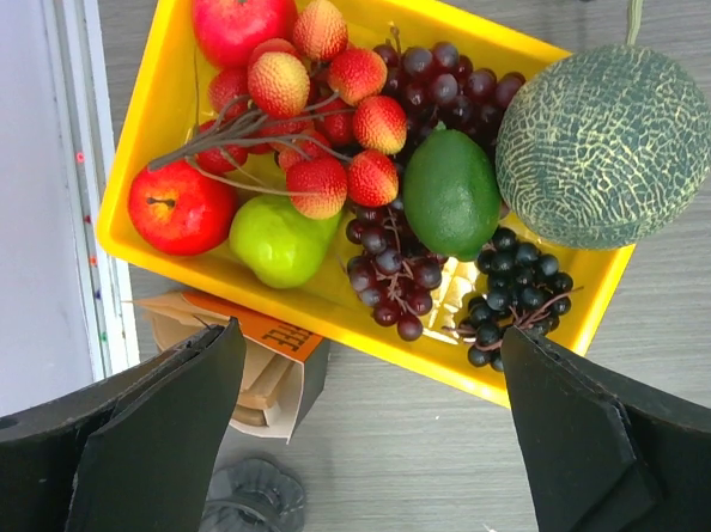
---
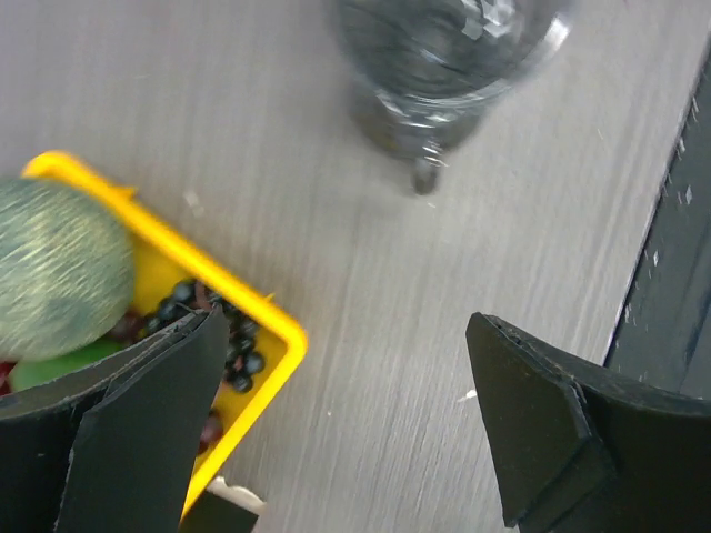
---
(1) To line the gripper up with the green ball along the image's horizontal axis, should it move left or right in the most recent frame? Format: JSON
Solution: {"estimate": "left"}
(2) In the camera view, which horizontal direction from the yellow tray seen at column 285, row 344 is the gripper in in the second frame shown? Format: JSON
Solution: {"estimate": "right"}
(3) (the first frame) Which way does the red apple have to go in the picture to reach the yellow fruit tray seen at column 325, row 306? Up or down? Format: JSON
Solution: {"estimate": "down"}
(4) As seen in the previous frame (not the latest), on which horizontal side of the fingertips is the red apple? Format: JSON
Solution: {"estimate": "left"}
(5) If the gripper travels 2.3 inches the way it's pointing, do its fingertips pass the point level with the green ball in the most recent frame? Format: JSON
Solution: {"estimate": false}
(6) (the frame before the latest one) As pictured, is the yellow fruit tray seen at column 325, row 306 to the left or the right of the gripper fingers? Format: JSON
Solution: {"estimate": "left"}
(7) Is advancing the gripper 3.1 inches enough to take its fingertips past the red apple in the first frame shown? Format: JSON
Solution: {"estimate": false}
